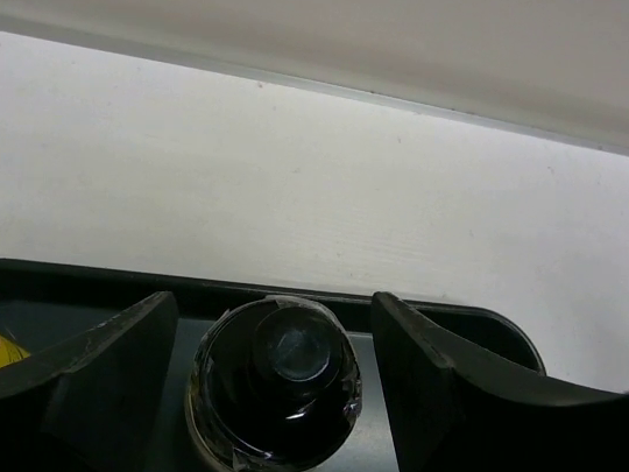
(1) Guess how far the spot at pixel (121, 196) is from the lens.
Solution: about 28.5 cm
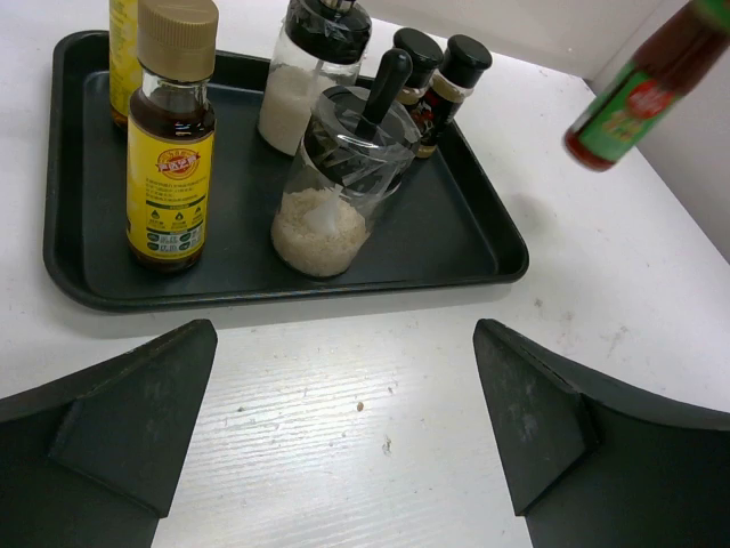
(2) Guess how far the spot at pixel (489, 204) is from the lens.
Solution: about 40.4 cm
